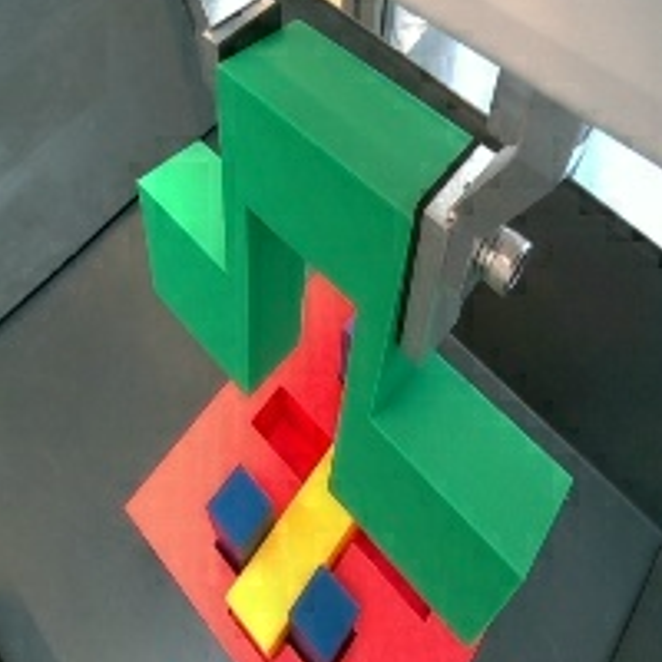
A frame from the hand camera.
At what distance from the camera does the surface at (498,504) appear?
=> 14.0 centimetres
Estimate the camera's range to the surface at (193,375).
=> 47.0 centimetres
Give me the range from the camera to the surface at (203,435).
=> 39.0 centimetres
